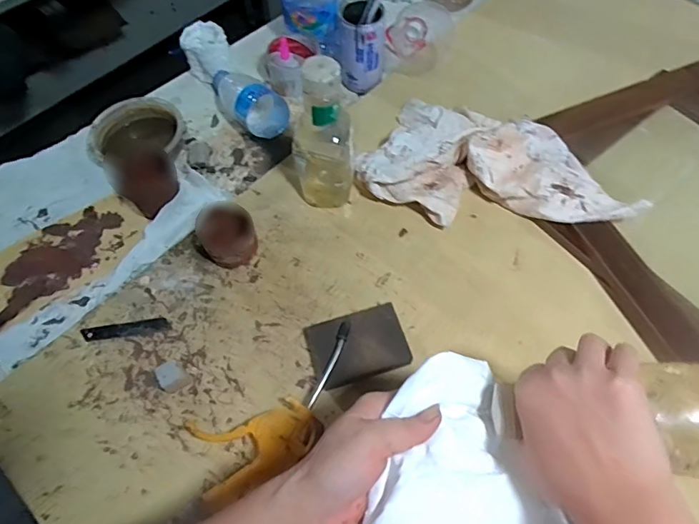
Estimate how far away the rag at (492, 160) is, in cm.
62.2
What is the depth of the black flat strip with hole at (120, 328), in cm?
56.3
